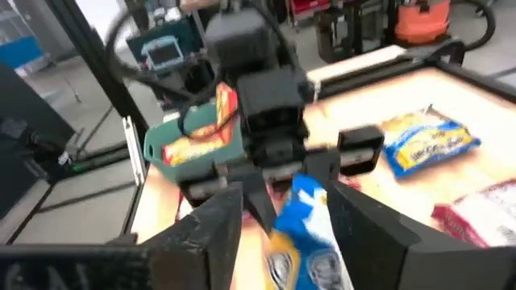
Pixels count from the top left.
Find the depth of the yellow-and-blue noodle packet near 427,138. (in metres) 0.41 metres.
Does the yellow-and-blue noodle packet near 427,138 lie left or right of the jaws? Right.
